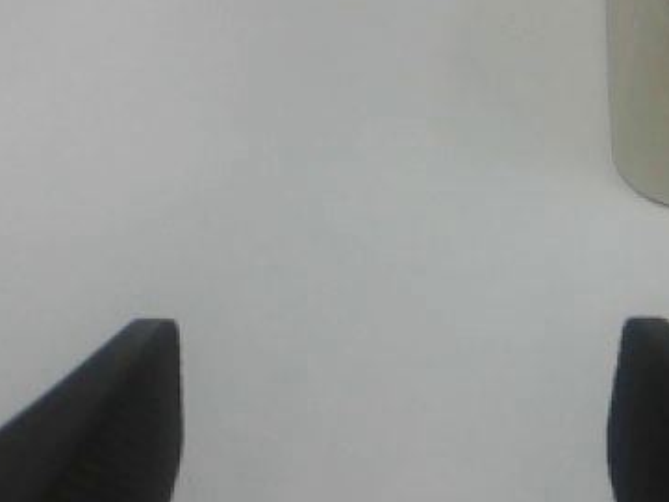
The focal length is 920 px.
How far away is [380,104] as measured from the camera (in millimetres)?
464

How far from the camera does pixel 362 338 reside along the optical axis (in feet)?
1.281

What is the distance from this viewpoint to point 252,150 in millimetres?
448

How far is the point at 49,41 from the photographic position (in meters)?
0.491

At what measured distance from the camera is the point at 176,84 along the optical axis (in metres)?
0.473

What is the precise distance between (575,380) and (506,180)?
104 mm

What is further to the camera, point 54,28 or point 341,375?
point 54,28

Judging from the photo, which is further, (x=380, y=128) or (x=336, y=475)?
(x=380, y=128)

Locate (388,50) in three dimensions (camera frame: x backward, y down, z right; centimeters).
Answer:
(-48.6, -10.7, 2.8)

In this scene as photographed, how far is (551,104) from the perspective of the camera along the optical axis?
0.463 m

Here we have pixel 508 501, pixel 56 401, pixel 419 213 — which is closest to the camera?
pixel 56 401

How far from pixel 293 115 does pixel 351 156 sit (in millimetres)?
39

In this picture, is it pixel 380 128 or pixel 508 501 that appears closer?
pixel 508 501

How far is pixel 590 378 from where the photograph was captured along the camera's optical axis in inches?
14.88

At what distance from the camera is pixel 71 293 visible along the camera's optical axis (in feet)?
1.329

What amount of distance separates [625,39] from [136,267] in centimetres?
24.5

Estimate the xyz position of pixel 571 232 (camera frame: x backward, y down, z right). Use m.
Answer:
(-0.418, -0.008, 0.108)

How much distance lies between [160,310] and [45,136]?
117 mm

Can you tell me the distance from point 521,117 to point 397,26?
0.091m

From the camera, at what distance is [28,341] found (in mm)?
393

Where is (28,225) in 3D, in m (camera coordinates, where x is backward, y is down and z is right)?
(-0.426, -0.012, -0.135)

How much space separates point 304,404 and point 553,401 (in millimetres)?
98

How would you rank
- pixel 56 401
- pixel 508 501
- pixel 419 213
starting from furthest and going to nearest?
pixel 419 213, pixel 508 501, pixel 56 401
